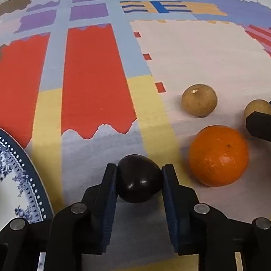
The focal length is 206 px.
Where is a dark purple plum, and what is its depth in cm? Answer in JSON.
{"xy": [140, 183], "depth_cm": 10.6}
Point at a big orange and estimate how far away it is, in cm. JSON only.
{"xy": [219, 155], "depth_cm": 10.9}
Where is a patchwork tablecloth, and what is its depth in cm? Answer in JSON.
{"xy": [209, 55], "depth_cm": 22.5}
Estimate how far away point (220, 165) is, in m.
0.108
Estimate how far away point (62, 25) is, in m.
0.260
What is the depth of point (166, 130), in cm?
15.6
